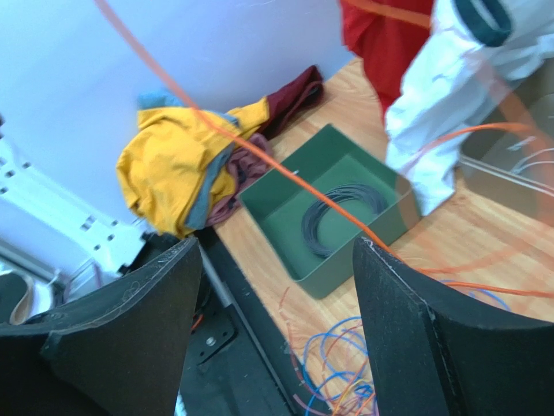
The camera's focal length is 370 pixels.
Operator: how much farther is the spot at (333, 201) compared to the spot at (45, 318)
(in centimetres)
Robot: 48.3
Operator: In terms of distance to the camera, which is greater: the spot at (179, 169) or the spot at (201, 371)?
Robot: spot at (179, 169)
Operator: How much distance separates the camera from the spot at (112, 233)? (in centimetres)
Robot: 43.6
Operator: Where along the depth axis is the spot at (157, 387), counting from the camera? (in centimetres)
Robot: 9.6
